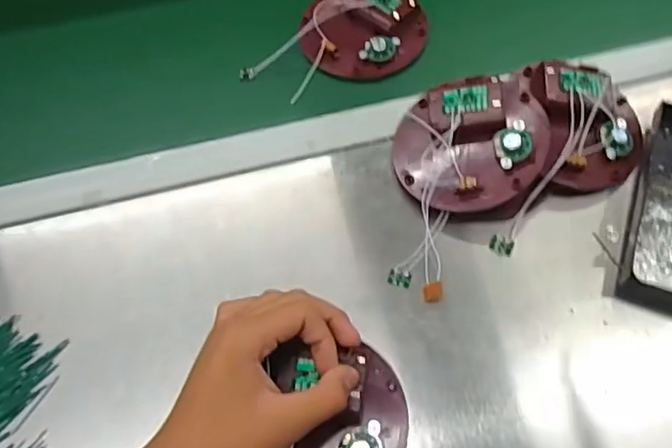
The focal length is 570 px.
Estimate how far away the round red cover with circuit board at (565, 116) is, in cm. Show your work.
Opposite edges: (586, 65), (586, 194)
Real size: about 10.4 cm
Size in pixels = 194 - 65 = 129 px
Distance from the camera = focal length * real size / size in pixels = 570 * 10.4 / 129 = 46.0 cm
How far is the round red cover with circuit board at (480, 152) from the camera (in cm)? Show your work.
Opposite edges: (392, 144), (550, 144)
Real size: about 12.6 cm
Size in pixels = 550 - 392 = 158 px
Distance from the camera = focal length * real size / size in pixels = 570 * 12.6 / 158 = 45.5 cm
